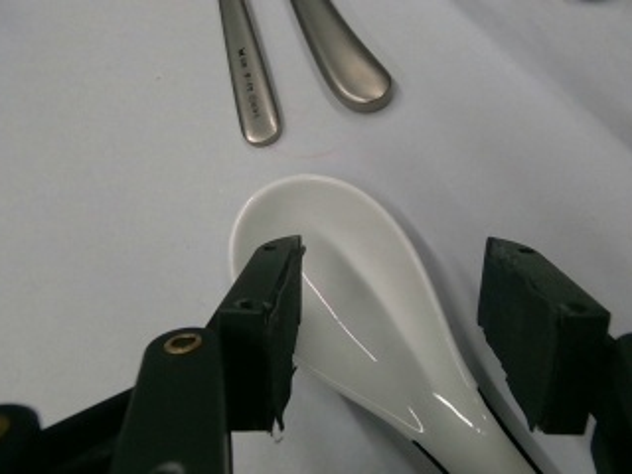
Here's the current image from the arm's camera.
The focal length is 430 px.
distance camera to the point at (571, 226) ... 109 millimeters
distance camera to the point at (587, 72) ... 125 millimeters
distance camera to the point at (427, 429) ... 99 millimeters
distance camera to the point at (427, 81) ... 136 millimeters
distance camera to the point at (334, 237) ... 103 millimeters
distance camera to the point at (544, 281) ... 72 millimeters
